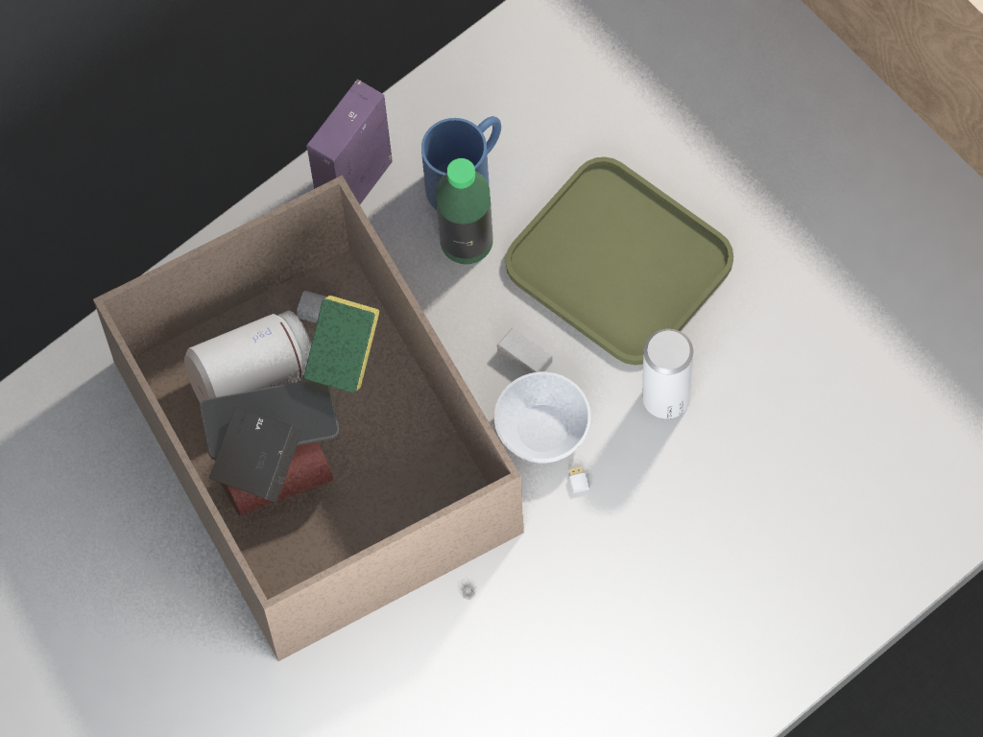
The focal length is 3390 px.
how far away is the spot at (791, 190) from the camera in this shot
Answer in centimeters. A rough figure will do. Just the number. Answer: 383
distance camera the phone seen at (277, 405)
Answer in centimeters. A rough figure will do. Just the number. Answer: 363
The spot at (97, 307) — depth? Answer in centimeters. A rough figure will do. Just the number. Answer: 362
Could you estimate how far the bowl seen at (542, 416) is from the camera? Answer in centimeters. A rough figure will do. Just the number. Answer: 373
Tell me the distance from the viewpoint to the box seen at (255, 454). Answer in centimeters. A rough figure will do. Just the number. Answer: 359
Find the depth of the sponge seen at (341, 344). Answer in centimeters. A rough figure will do. Just the number. Answer: 361
At what distance from the camera does the spot at (369, 377) appear? Answer in centimeters. A rough figure will do. Just the number. Answer: 375
